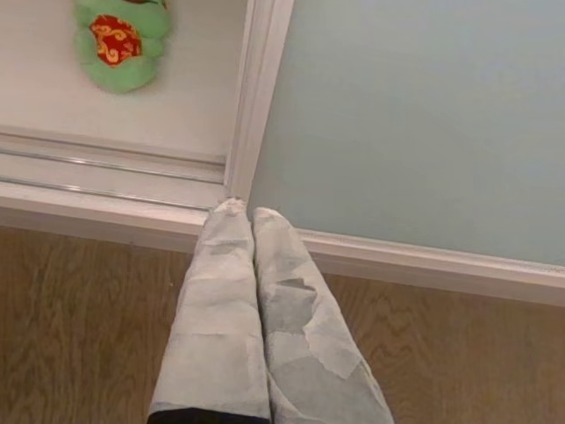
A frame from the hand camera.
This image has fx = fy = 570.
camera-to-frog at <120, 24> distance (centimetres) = 70.8
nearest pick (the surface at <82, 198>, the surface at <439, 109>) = surface at <439, 109>
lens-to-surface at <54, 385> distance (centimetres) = 62.8
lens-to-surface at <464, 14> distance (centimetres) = 41.3
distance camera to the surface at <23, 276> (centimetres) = 68.1
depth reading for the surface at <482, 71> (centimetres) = 45.8
